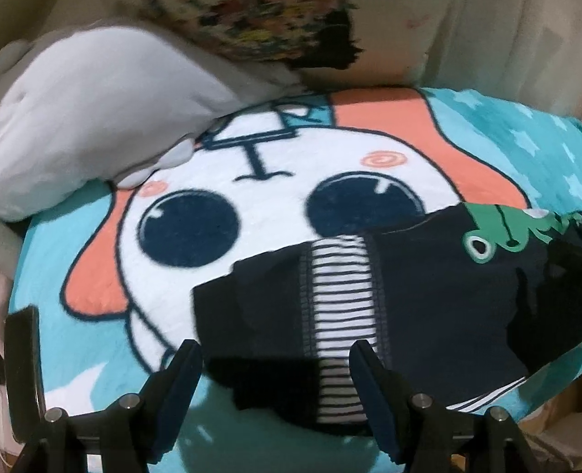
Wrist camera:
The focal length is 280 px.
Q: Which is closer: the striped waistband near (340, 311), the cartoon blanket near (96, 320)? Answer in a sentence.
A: Weighing the striped waistband near (340, 311) against the cartoon blanket near (96, 320) for camera distance, the nearer is the striped waistband.
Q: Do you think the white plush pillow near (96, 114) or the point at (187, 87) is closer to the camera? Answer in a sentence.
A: Out of the white plush pillow near (96, 114) and the point at (187, 87), closest to the camera is the white plush pillow near (96, 114).
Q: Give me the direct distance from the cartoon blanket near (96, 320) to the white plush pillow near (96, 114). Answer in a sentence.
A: A straight line from the cartoon blanket near (96, 320) to the white plush pillow near (96, 114) would be 7.5 inches long.
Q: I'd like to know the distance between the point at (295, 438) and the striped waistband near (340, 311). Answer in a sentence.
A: Taking depth into account, the point at (295, 438) and the striped waistband near (340, 311) are 3.7 inches apart.
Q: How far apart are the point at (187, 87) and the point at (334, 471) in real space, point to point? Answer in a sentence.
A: The distance separating the point at (187, 87) and the point at (334, 471) is roughly 13.9 inches.
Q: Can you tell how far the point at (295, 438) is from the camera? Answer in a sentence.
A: From where the picture was taken, the point at (295, 438) is about 6.1 inches away.
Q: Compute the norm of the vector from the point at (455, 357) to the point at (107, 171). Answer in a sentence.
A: A string stretched from the point at (455, 357) to the point at (107, 171) would measure 14.4 inches.
